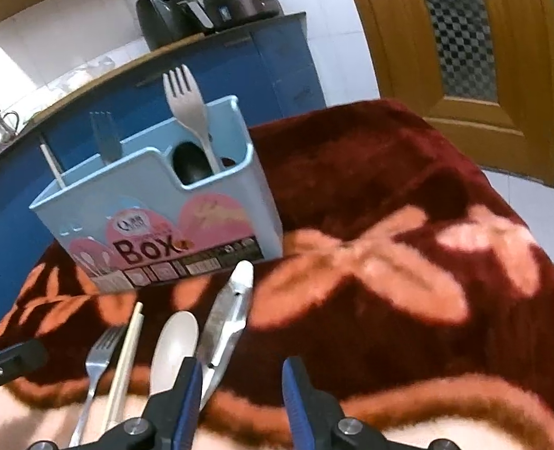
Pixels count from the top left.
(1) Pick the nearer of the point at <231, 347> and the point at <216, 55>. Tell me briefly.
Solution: The point at <231, 347> is closest.
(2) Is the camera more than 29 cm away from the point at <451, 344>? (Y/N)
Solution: N
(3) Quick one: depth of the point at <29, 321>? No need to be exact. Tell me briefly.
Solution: Depth: 27 cm.
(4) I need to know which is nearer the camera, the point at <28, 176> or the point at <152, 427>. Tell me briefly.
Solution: The point at <152, 427> is in front.
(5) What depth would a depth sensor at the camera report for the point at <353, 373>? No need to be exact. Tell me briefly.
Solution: Somewhere near 15 cm.
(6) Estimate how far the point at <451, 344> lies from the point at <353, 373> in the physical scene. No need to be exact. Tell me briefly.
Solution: My estimate is 5 cm.
